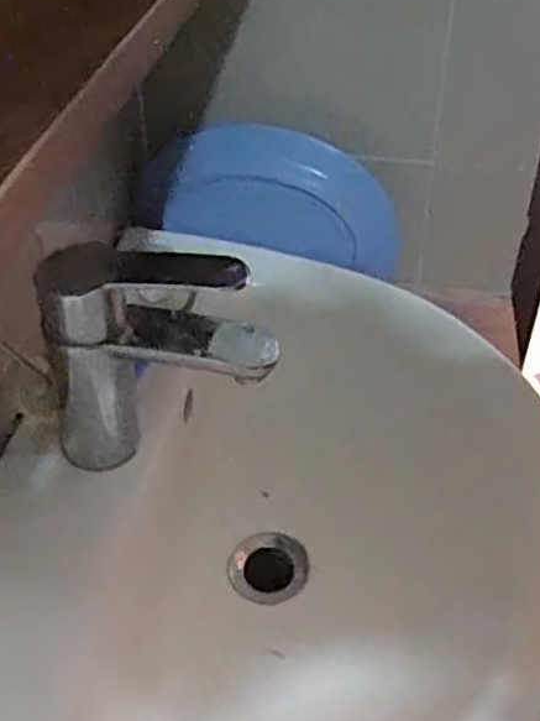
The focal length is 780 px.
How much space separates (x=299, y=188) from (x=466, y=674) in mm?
416

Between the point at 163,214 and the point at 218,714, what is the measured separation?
1.305 ft

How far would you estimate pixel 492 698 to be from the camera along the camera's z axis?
460 mm

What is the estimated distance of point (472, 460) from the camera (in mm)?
620

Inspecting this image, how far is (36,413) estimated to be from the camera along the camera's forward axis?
53.5 cm

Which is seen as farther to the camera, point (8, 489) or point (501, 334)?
point (501, 334)

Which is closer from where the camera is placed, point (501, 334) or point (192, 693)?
point (192, 693)

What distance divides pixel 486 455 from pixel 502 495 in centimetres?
3.4

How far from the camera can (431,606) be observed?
0.562 metres

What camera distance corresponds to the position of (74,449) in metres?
0.546

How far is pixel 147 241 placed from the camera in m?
0.689

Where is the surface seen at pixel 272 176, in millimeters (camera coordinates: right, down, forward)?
(2, -167, 694)

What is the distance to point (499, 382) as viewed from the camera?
2.082 feet

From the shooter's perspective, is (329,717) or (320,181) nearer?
(329,717)

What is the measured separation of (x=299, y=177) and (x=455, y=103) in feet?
0.509

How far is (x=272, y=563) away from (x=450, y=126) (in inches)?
16.08

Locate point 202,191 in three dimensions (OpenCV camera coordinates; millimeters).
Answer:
(-60, -150, 683)

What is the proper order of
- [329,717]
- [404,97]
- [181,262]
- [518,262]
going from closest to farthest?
1. [181,262]
2. [329,717]
3. [404,97]
4. [518,262]

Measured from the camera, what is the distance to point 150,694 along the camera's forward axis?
0.529m

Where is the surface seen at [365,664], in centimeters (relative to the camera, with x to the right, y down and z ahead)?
(6.4, 20.2, 54.0)

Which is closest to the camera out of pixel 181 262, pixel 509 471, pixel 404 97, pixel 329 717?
pixel 181 262

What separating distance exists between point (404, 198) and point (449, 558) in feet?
1.099

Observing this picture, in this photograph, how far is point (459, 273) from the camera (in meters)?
0.780
